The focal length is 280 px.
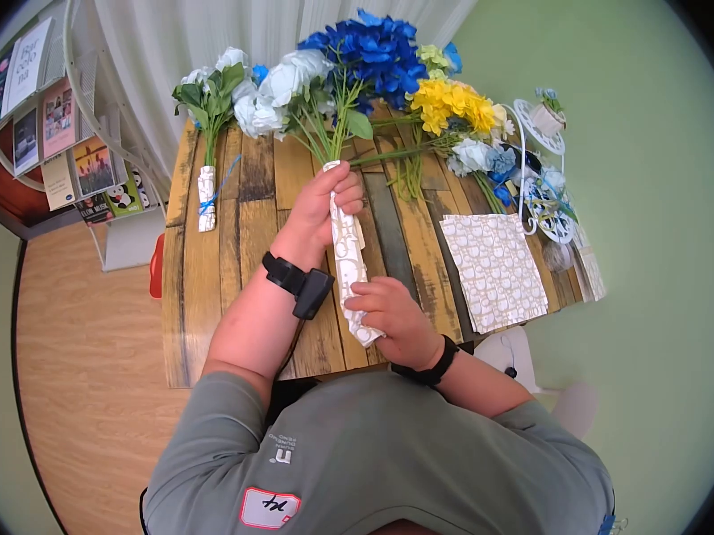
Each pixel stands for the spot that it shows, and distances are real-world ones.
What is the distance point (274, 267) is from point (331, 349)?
190mm

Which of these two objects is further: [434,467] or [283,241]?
[283,241]

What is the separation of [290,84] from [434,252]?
43.2 centimetres

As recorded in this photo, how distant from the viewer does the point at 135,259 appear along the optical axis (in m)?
1.057

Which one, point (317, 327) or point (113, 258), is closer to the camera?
point (317, 327)

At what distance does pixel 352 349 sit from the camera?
475mm

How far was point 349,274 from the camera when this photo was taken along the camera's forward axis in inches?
14.58

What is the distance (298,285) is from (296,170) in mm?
331

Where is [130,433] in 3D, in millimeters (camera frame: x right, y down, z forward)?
(-1116, 817, 815)

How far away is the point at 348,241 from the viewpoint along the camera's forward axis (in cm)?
37.2

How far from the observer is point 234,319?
1.144 ft

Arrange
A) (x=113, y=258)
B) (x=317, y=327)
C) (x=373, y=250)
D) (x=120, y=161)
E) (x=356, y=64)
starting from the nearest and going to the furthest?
(x=356, y=64), (x=317, y=327), (x=373, y=250), (x=120, y=161), (x=113, y=258)

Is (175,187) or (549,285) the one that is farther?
(549,285)

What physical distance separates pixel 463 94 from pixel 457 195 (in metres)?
0.259

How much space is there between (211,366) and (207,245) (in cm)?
25.3

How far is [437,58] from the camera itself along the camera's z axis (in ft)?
1.875

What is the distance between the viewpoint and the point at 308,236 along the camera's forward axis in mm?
374

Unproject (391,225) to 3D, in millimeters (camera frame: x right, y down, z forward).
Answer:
(74, -88, 574)

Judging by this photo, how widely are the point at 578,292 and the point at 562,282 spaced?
95 millimetres

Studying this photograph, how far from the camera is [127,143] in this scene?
2.098ft

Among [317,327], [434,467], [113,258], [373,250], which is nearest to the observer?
[434,467]

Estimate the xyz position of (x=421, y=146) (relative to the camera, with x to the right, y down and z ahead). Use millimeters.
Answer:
(168, -312, 649)

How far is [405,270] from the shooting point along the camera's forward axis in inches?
21.45
